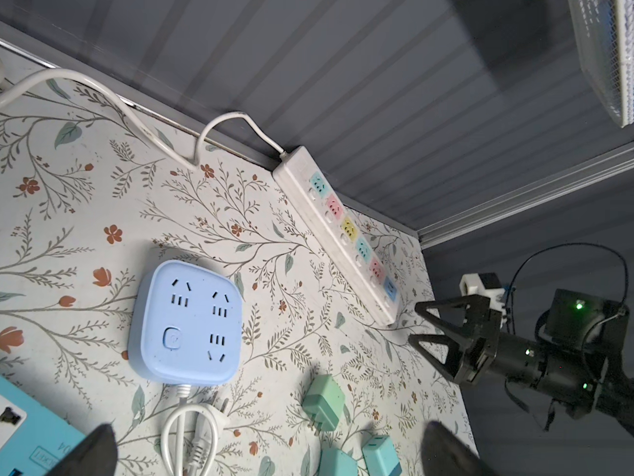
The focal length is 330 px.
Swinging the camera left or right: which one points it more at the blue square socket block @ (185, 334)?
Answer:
Left
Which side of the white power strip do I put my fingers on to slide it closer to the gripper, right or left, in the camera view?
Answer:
Right
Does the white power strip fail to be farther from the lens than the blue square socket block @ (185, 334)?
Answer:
No
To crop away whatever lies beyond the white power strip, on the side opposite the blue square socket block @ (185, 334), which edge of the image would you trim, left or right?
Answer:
Right
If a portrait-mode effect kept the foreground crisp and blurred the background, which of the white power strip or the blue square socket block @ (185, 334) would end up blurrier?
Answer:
The white power strip
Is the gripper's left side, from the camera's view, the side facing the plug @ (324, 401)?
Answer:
No
